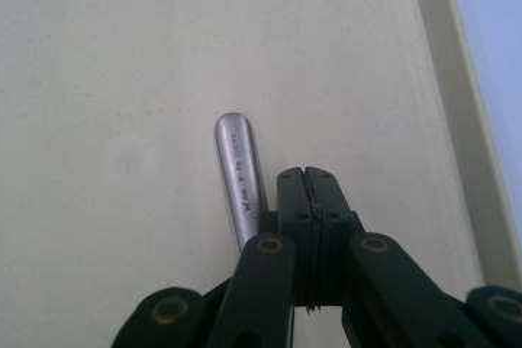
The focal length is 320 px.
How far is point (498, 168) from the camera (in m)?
0.11
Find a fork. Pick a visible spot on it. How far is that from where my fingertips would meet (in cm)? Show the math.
Where the fingertips would meet: pixel (301, 198), depth ≈ 11.2 cm
Fork: pixel (241, 177), depth ≈ 12.3 cm
Forward = object depth - fingertip depth = 12.3 - 11.2 = 1.1 cm
Right of the fingertips ≈ -2.2 cm
Down from the fingertips ≈ -0.7 cm
Total distance = √(forward² + right² + down²) = √(1.1² + (-2.2)² + (-0.7)²) = 2.6 cm
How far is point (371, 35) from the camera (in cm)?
13.4
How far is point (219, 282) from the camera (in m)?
0.12
